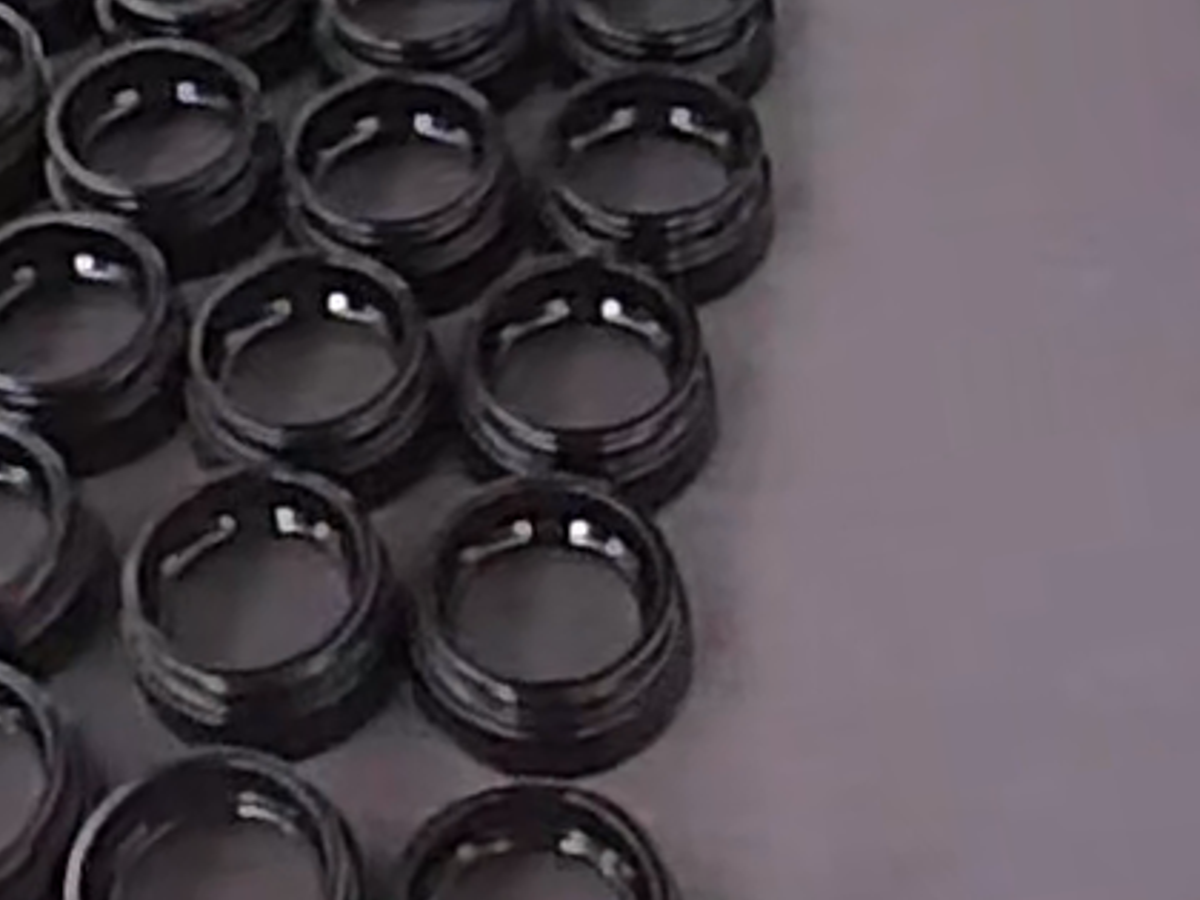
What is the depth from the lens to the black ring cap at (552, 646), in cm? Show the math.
Edge pixels: (550, 479), (550, 778)
Physical size across the line of sight ≈ 7.1 cm
Apparent size = 778 - 479 = 299 px
Focal length ≈ 2100 px
Distance from the camera = focal length · physical size / apparent size = 2100 · 7.1 / 299 = 49.9 cm
